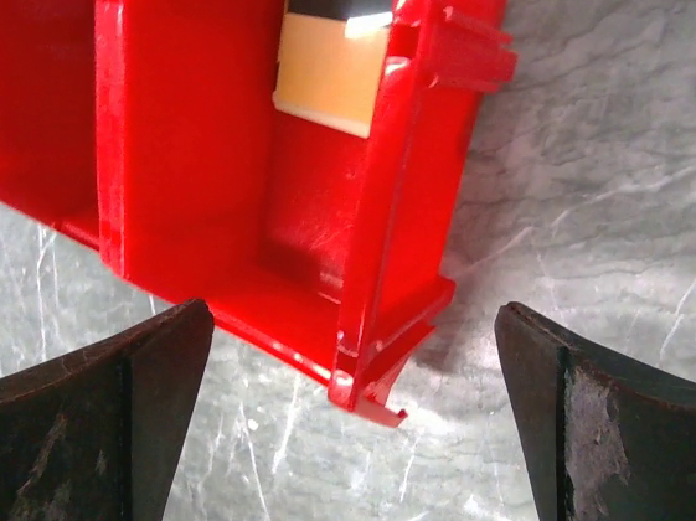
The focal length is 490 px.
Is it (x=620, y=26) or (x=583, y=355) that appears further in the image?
(x=620, y=26)

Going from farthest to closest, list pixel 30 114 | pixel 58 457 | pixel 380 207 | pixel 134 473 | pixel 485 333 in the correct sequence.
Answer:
pixel 30 114 → pixel 485 333 → pixel 380 207 → pixel 134 473 → pixel 58 457

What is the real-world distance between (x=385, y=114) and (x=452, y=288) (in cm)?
10.1

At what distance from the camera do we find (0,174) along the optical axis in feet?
0.826

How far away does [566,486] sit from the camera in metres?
0.097

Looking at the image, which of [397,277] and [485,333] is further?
[485,333]

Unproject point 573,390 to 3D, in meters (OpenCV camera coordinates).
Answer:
(0.043, 0.025, 0.091)

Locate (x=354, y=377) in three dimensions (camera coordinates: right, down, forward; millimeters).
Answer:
(2, 33, 141)

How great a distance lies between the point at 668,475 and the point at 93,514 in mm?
95

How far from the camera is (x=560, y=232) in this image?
0.175 meters

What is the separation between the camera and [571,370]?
0.303 ft

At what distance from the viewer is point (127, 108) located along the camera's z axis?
0.566ft

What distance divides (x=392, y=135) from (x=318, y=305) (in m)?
0.134

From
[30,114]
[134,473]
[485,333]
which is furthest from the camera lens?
[30,114]

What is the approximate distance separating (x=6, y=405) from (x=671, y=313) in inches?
7.19

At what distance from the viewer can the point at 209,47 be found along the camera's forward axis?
0.185m

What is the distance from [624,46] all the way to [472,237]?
0.084 metres

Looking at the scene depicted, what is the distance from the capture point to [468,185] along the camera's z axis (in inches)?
7.52

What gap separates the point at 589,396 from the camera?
85mm

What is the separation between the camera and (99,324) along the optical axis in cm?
39.2

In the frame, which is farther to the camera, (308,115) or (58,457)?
(308,115)

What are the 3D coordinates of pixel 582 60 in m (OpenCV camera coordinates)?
(0.078, -0.067, 0.157)

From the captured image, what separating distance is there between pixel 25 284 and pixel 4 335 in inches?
4.01
